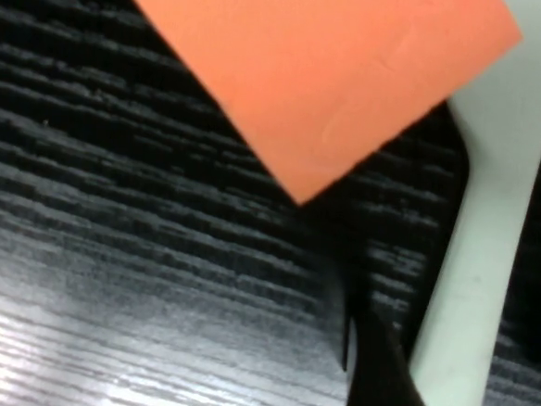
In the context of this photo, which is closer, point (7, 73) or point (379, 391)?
point (379, 391)

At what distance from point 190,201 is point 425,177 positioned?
0.05m

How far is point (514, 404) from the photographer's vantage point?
0.14m

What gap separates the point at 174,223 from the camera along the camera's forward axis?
127 millimetres

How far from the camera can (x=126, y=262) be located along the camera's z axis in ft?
0.42

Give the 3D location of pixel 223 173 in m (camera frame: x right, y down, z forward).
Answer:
(-0.010, -0.007, 0.125)

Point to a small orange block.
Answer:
[335, 74]

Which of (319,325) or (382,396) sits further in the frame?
(319,325)

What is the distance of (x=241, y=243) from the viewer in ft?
0.42

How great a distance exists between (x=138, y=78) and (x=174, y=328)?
59 mm

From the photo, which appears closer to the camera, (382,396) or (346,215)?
(382,396)

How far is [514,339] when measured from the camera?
13.8cm

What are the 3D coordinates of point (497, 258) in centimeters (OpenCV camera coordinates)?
(5.2, 1.3, 12.9)

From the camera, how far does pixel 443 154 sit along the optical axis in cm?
12.6

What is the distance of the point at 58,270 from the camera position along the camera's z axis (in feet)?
0.42

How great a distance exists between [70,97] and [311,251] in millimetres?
63

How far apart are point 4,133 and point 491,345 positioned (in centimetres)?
12.1

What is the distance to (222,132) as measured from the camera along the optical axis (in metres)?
0.12
